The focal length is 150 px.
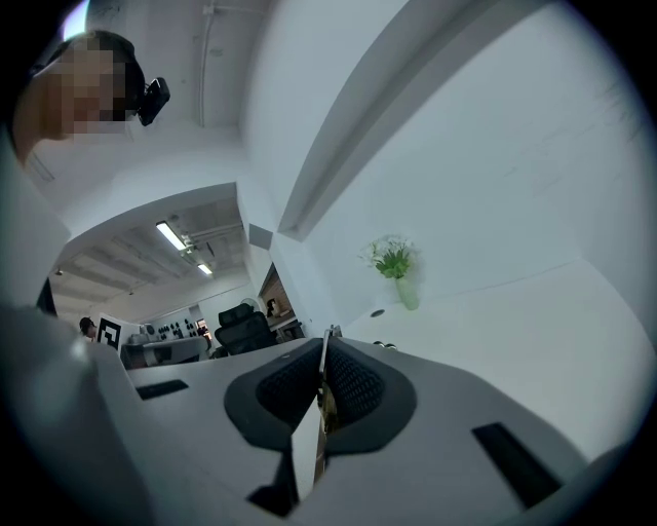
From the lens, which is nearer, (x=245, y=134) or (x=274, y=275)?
(x=245, y=134)

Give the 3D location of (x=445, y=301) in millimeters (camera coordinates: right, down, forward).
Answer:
(390, 133, 438)

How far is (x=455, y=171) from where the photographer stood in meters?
0.326

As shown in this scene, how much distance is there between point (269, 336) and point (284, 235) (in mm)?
1054

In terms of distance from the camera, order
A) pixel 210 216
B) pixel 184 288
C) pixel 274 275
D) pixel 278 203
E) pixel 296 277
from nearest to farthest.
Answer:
1. pixel 278 203
2. pixel 296 277
3. pixel 274 275
4. pixel 210 216
5. pixel 184 288

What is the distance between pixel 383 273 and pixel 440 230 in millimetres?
237

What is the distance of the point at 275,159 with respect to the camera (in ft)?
2.754

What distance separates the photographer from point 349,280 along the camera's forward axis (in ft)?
2.979

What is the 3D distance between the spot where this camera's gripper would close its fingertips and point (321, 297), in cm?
111.7

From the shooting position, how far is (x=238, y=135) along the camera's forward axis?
1416mm

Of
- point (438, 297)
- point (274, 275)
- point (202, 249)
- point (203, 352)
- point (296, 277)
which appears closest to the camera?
point (203, 352)

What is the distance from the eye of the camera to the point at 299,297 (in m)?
1.169

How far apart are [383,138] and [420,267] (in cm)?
49.5

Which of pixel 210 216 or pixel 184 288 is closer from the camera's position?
pixel 210 216

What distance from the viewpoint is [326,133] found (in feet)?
1.650

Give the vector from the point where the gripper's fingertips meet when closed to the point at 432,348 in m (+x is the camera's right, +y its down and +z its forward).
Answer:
(0.242, 0.143, 0.176)

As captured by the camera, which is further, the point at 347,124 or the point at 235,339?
the point at 235,339

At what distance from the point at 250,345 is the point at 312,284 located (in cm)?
90.3

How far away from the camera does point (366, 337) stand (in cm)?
49.3

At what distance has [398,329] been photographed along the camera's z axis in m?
0.445

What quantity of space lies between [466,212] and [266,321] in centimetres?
178.8

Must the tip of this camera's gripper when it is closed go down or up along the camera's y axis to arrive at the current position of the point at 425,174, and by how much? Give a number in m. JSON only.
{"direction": "up", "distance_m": 0.327}

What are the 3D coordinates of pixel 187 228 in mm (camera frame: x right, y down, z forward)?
(-3222, -759, 2784)

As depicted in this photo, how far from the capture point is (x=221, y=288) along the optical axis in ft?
17.287

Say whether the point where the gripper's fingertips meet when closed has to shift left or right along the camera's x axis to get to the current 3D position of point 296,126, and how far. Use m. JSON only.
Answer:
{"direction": "left", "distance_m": 0.141}

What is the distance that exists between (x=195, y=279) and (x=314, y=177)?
6.709m

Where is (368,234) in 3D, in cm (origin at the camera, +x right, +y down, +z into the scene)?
(17.9, -12.2, 67.9)
